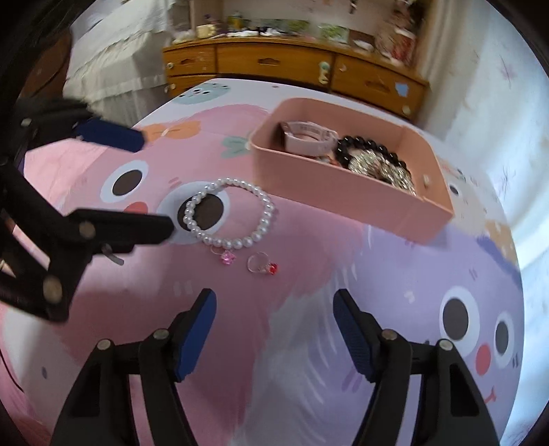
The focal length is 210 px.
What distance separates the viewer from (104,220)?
65 millimetres

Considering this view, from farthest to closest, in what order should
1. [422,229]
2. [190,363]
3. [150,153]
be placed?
[150,153], [422,229], [190,363]

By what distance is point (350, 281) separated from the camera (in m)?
0.141

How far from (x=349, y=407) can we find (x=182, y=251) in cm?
16.2

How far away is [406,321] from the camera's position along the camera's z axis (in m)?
0.122

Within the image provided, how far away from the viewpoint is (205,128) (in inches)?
9.96

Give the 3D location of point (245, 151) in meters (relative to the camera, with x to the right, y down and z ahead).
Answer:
(-0.031, -0.078, 0.221)

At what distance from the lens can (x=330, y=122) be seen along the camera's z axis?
0.758 ft

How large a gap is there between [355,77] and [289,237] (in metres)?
0.732

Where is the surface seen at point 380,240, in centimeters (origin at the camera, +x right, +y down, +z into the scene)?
(8.9, 1.4, 16.2)

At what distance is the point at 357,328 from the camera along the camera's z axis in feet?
0.251

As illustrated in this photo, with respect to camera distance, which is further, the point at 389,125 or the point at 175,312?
the point at 389,125

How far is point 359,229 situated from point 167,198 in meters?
0.173

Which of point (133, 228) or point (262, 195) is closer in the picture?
point (133, 228)

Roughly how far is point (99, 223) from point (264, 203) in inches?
5.04

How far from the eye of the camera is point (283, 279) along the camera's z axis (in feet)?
0.463

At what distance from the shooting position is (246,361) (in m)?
0.108

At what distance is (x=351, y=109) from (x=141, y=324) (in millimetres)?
289

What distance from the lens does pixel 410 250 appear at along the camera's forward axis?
15.8 cm

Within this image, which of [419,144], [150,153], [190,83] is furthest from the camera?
[190,83]

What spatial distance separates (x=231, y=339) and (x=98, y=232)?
9.8 centimetres

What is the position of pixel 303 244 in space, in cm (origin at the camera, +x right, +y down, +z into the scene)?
(2.2, 1.6, 15.8)

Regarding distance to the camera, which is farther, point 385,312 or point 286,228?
point 286,228
